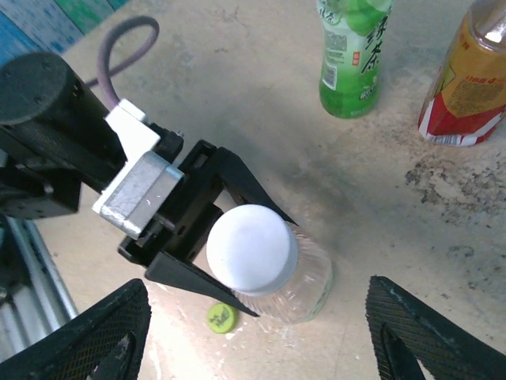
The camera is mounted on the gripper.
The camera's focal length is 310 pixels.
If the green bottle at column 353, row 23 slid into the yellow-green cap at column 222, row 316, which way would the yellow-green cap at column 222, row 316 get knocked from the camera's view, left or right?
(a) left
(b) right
a
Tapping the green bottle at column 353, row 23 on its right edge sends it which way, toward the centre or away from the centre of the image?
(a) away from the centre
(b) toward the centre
b
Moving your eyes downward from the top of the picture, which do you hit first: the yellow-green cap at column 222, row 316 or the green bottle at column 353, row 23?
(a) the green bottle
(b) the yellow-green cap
a
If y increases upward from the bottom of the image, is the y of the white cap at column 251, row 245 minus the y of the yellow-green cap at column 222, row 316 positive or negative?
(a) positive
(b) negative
a
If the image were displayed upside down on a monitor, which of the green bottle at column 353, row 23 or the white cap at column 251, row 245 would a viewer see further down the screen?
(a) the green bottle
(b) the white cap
a
